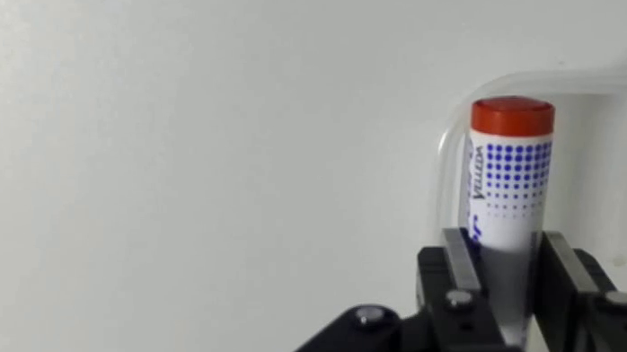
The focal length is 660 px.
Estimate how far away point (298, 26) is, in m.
0.232
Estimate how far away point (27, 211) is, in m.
0.256
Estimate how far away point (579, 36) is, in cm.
23.2
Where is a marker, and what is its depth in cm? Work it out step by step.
Pixel: (512, 119)
Opposite edges: (467, 215), (542, 223)
Span in pixels = √((542 - 467)² + (223 - 215)²) = 75 px
Real span ≈ 1.8 cm
Distance = focal length · real span / span in pixels = 660 · 1.8 / 75 = 15.8 cm
